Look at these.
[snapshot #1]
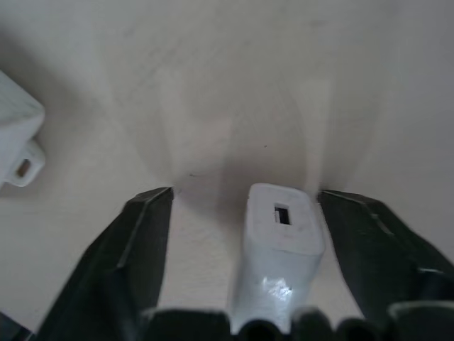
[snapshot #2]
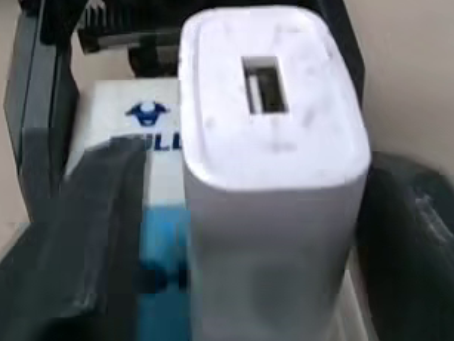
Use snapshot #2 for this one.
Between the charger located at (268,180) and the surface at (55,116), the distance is 7.9cm.
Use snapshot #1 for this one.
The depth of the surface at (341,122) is 9.3cm.
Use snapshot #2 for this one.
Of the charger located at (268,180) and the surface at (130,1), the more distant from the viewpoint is the surface at (130,1).
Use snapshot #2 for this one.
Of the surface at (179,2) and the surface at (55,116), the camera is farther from the surface at (179,2).
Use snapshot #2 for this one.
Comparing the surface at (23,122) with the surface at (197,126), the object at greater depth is the surface at (23,122).
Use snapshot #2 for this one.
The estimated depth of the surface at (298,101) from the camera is 8.2cm.
